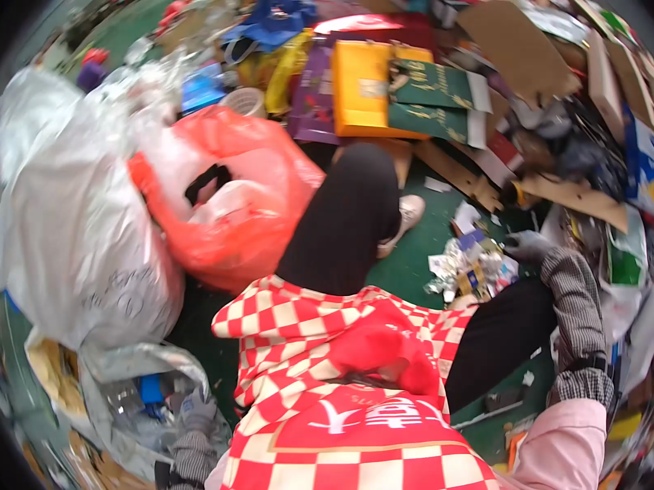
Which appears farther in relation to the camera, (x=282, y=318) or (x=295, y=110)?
(x=295, y=110)

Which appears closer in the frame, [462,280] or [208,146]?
[208,146]

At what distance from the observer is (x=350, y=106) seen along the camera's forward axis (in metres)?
0.676

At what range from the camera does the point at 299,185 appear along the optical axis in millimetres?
503

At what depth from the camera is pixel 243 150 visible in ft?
1.928

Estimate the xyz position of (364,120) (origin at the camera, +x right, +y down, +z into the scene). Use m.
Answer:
(0.108, -0.373, 0.678)

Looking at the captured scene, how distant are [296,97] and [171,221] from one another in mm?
584

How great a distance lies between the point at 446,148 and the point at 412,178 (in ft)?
0.617

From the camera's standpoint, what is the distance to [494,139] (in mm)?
725

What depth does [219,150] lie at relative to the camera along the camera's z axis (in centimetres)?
60.1

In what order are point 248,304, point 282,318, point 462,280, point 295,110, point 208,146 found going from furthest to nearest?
point 295,110
point 462,280
point 208,146
point 248,304
point 282,318

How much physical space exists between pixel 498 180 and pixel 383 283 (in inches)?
23.01

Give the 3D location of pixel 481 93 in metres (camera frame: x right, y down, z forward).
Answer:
(0.549, -0.560, 0.663)

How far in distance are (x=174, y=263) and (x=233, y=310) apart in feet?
1.342

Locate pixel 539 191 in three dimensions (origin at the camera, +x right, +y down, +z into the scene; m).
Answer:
(0.771, -0.203, 0.656)

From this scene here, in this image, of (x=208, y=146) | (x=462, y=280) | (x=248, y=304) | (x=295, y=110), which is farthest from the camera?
(x=295, y=110)

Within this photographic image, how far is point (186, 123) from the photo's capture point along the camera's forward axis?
1.855 ft

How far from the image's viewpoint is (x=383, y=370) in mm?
294

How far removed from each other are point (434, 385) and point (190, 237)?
0.546 metres

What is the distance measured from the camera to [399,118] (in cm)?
67.9

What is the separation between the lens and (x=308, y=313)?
0.332 m

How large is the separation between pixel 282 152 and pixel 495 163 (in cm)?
74.8

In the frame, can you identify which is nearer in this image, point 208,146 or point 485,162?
point 208,146
